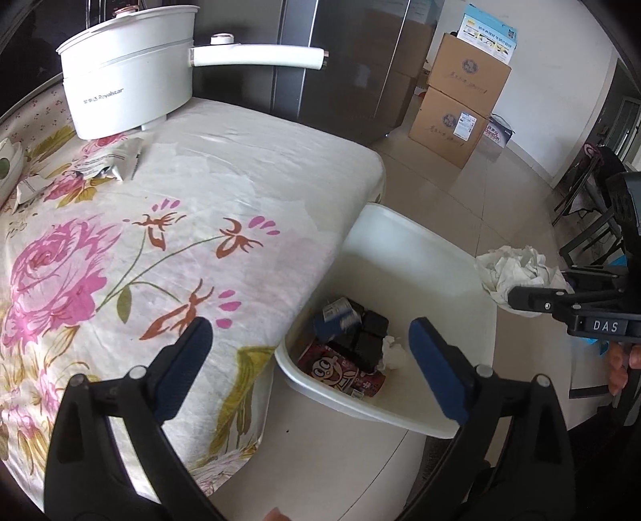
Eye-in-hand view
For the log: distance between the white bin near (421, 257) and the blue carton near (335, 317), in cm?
They're about 17.1cm apart.
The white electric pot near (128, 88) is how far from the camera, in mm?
192mm or so.
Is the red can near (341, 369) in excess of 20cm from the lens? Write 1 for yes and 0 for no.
1
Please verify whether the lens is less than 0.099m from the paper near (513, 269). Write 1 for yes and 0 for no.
0
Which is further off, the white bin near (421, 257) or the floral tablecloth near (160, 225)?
The white bin.
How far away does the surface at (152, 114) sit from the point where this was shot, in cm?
24.9cm.
